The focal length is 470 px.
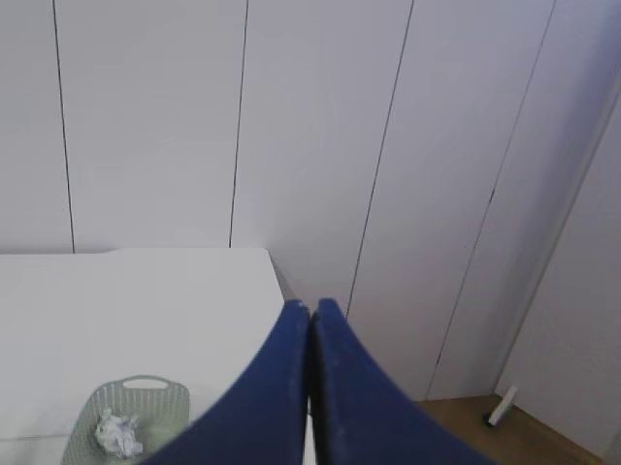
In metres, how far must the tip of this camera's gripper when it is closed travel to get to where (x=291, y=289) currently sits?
1.36

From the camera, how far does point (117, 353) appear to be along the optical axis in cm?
93.3

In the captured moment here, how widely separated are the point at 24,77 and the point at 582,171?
1.55 meters

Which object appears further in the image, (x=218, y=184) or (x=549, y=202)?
(x=549, y=202)

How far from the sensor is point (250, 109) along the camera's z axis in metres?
1.19

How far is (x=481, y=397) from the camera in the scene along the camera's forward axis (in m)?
1.89

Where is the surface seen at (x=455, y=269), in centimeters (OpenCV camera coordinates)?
(47.2, 18.6, 157.6)

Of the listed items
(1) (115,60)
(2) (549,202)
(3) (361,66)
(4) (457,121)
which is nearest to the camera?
(1) (115,60)

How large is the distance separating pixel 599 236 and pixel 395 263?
2.057 feet

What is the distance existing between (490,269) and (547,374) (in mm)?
433

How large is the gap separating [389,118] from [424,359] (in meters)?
0.94

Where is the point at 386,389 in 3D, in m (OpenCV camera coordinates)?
(0.012, 0.029, 0.078)

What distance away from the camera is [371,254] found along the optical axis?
1.47 meters

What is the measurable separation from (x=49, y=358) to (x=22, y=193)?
1.477ft

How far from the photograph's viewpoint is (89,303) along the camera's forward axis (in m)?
1.06

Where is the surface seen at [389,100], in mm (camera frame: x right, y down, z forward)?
(203, -299, 1255)

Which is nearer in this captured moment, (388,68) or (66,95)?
(66,95)

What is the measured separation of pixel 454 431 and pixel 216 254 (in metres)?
1.10

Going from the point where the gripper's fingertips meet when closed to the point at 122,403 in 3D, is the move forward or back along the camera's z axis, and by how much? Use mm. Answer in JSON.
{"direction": "forward", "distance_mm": 644}

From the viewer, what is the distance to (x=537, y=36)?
1268 mm

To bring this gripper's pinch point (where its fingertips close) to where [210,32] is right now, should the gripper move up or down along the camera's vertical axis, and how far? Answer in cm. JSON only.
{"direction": "up", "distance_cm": 43.4}

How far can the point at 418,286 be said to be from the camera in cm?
157.4

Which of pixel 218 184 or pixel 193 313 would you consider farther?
pixel 218 184

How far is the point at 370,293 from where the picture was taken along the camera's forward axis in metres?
1.54

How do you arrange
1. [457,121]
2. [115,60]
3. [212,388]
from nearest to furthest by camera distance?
[212,388] < [115,60] < [457,121]

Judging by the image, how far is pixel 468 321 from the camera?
1.70 metres

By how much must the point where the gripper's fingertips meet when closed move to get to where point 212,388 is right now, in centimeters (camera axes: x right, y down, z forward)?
(-18.2, 29.7, 75.7)
